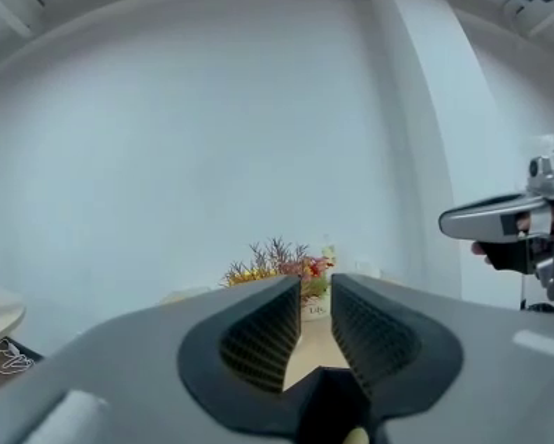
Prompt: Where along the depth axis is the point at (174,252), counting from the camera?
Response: It's 42.0 inches away.

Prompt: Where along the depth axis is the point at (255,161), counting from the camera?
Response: It's 40.5 inches away.

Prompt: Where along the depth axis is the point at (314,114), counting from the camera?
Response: It's 39.3 inches away.

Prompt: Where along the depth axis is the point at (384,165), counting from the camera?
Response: It's 39.0 inches away.

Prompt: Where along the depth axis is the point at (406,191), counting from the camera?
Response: It's 39.0 inches away.

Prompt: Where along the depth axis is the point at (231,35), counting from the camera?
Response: It's 39.9 inches away.

